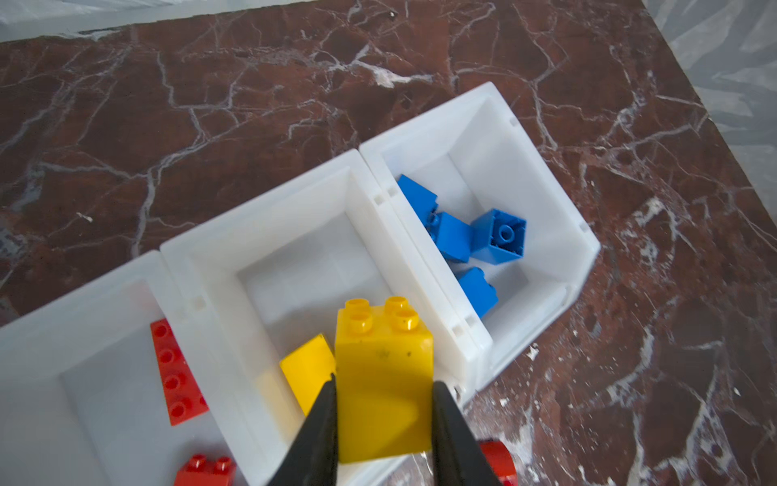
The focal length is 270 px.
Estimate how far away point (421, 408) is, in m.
0.084
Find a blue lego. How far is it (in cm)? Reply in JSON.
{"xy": [497, 228], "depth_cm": 22.6}
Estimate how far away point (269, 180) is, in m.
0.240
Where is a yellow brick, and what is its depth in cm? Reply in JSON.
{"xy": [384, 343], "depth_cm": 8.0}
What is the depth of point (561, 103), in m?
0.329
